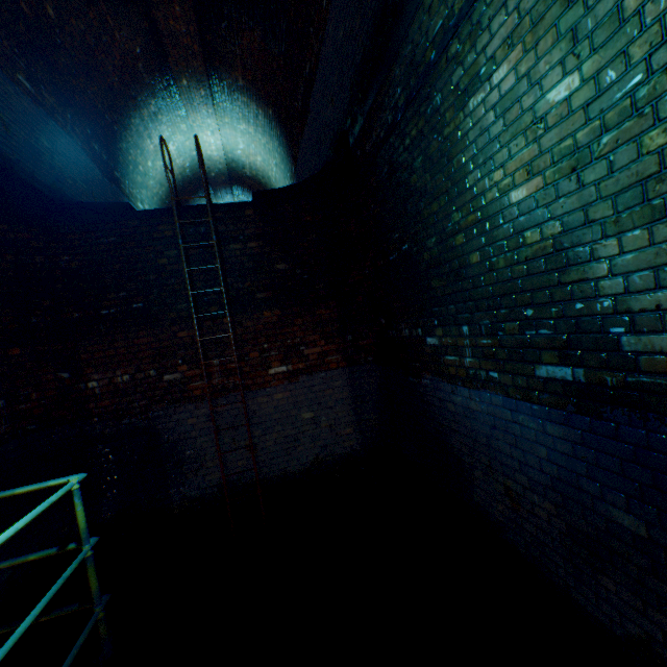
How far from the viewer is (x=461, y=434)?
126 inches

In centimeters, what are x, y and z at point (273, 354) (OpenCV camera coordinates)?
(-88, 32, 492)

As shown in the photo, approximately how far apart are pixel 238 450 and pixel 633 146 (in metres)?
4.97

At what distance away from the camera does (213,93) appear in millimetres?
9188

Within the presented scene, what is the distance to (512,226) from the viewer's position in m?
2.16

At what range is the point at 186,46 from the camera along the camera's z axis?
7.51 metres

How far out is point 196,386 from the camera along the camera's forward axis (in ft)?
15.4

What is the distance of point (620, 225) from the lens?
154cm

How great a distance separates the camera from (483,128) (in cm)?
226

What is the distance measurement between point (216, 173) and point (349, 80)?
34.9 feet

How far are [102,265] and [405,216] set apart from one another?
157 inches

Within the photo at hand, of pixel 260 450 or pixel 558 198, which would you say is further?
pixel 260 450

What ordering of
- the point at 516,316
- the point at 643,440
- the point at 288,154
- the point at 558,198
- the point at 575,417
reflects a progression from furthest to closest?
1. the point at 288,154
2. the point at 516,316
3. the point at 575,417
4. the point at 558,198
5. the point at 643,440

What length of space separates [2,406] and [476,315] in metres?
4.97

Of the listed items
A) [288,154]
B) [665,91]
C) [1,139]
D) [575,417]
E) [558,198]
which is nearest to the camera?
[665,91]

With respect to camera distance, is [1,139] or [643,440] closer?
[643,440]

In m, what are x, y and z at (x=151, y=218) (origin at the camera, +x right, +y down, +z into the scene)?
(-2.50, -1.58, 4.59)

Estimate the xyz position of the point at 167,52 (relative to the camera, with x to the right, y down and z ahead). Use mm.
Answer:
(-3781, -6389, 7586)

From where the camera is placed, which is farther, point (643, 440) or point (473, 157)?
point (473, 157)

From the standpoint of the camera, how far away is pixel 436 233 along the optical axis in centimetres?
303

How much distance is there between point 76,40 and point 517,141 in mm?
8391

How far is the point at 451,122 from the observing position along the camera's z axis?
2.56 metres

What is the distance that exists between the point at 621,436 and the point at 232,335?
4.03 meters
